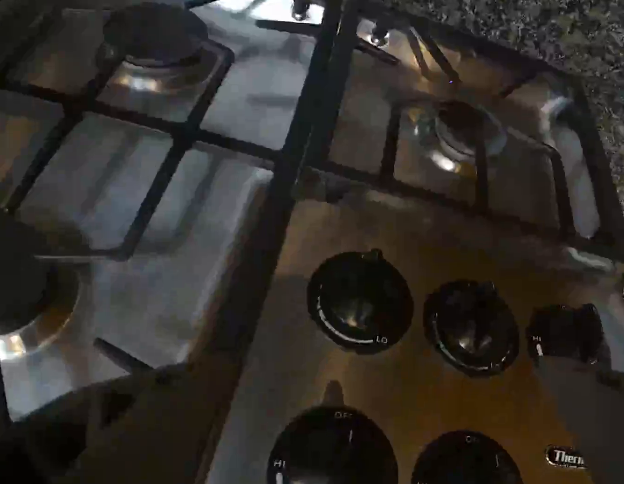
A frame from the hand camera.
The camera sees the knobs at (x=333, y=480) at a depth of 222mm.
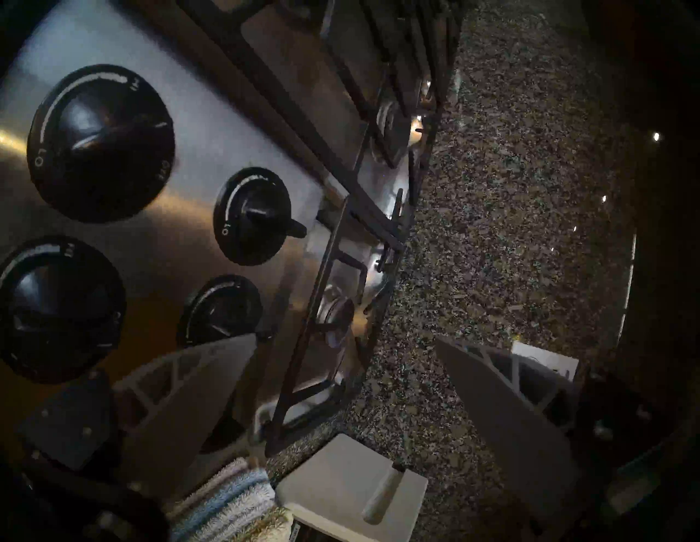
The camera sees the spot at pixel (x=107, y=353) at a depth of 112mm.
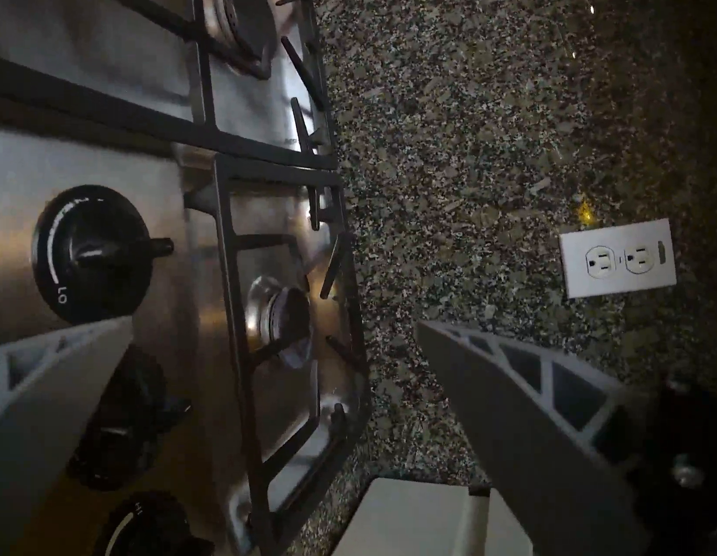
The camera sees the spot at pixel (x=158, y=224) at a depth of 222mm.
